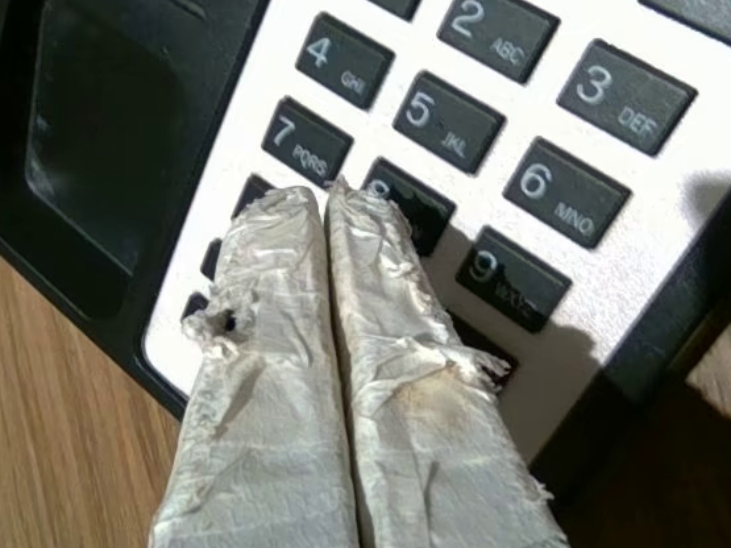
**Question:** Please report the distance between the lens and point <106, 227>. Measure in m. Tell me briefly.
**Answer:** Maybe 0.183 metres.

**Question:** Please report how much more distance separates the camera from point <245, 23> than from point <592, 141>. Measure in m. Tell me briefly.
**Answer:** Something like 0.022 metres.

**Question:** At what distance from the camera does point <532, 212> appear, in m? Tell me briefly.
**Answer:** Maybe 0.126 metres.

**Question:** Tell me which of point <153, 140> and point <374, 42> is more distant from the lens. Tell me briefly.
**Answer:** Point <153, 140>.

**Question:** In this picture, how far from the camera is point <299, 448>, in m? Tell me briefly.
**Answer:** Close to 0.077 metres.

